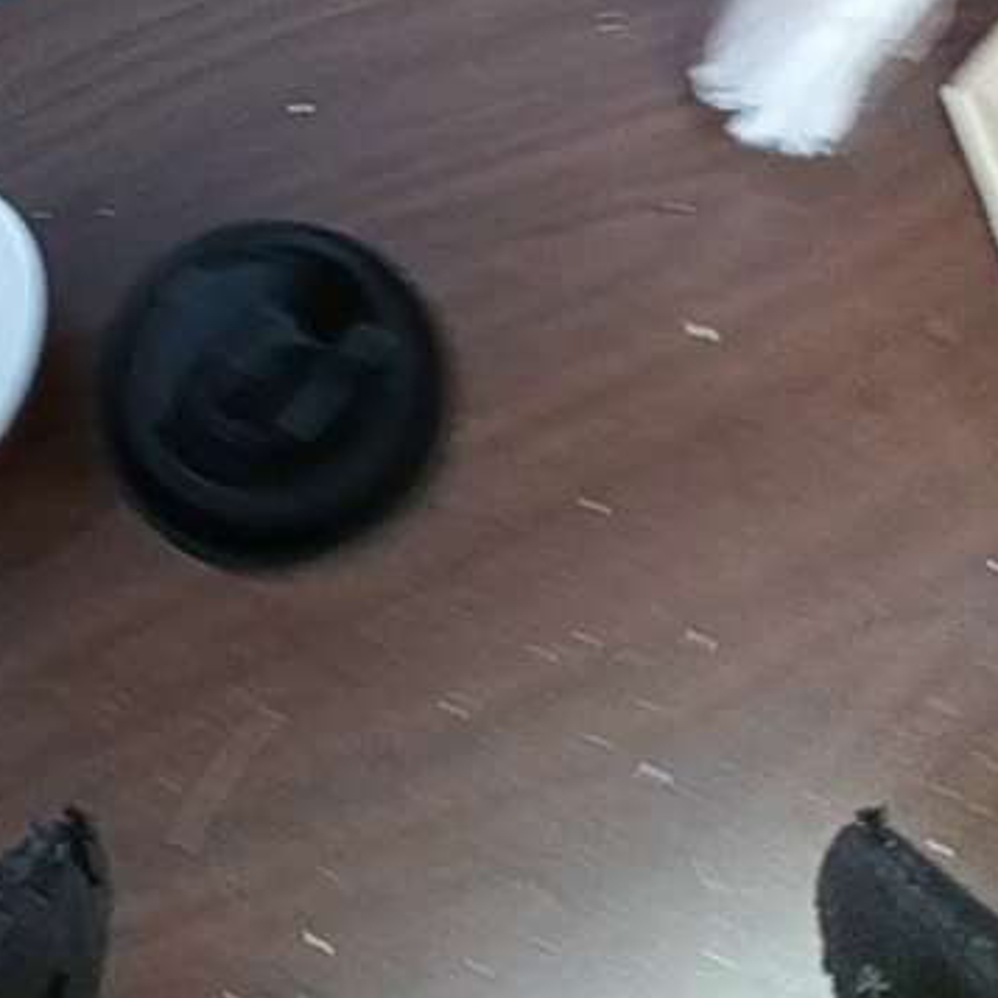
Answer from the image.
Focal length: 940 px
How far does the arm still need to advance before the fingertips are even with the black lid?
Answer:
about 5.3 inches
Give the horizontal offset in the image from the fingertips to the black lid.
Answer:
1.8 inches left
